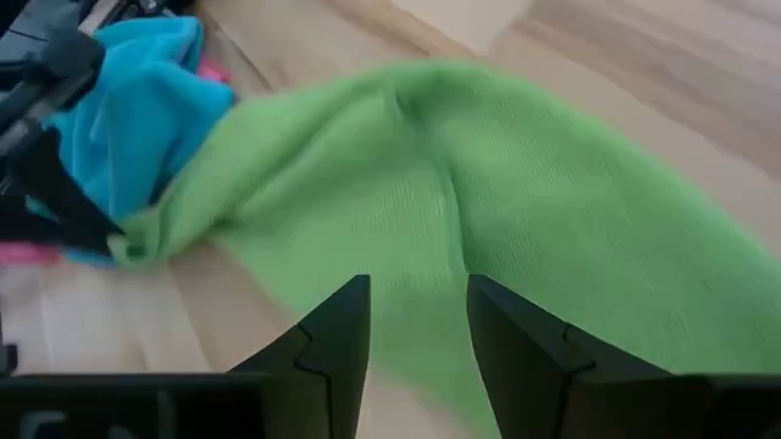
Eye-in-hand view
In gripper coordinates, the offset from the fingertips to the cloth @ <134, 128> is 18.4 cm left, 2.0 cm up and 17.7 cm forward.
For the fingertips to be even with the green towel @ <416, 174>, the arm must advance 10.2 cm.
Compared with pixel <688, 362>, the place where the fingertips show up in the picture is higher.
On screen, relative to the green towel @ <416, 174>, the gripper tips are lower.
